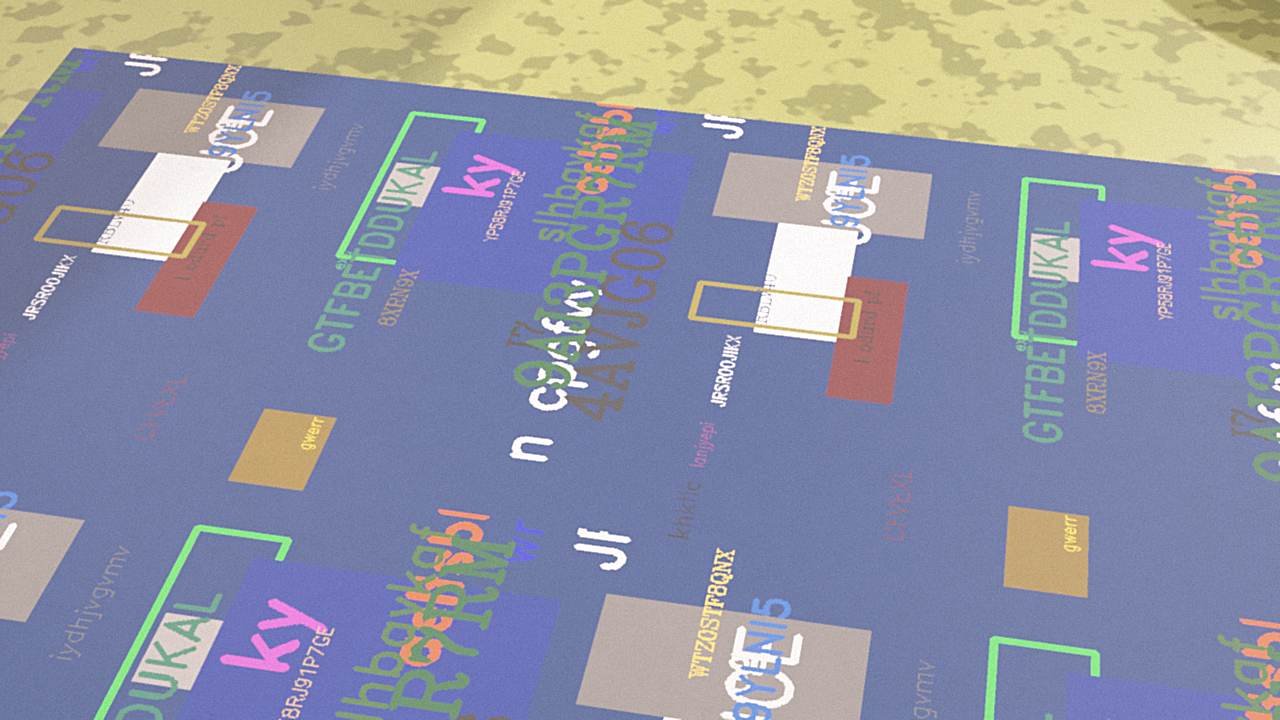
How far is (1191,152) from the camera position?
1.048 ft

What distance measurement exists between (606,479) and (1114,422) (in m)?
0.063

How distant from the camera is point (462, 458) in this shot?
237mm

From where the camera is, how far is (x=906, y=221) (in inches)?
10.84

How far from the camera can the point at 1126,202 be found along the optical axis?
0.916 ft

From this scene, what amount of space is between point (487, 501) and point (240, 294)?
2.07 inches

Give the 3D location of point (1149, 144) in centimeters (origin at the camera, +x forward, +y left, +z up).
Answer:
(32.1, -8.2, 3.5)

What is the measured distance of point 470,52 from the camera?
34.2 cm

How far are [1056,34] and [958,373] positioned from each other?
11.9cm

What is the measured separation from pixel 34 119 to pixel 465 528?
11.1 centimetres

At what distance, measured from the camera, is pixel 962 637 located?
0.215m

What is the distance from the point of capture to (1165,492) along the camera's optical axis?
233 mm

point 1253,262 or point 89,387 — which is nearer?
point 89,387

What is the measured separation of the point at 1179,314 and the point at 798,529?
0.066m

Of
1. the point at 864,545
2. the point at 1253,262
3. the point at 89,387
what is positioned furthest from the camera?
the point at 1253,262

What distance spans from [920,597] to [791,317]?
0.051 metres

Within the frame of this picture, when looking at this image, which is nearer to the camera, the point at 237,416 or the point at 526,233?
the point at 237,416

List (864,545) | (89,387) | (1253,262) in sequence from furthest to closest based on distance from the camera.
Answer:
(1253,262), (89,387), (864,545)

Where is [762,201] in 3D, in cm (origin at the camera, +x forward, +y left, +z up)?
(27.9, -1.7, 2.2)

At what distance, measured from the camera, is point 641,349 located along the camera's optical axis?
0.253 meters

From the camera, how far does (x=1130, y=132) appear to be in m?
0.324

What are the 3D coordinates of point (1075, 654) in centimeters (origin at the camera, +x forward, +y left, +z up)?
(21.3, -4.7, -3.2)
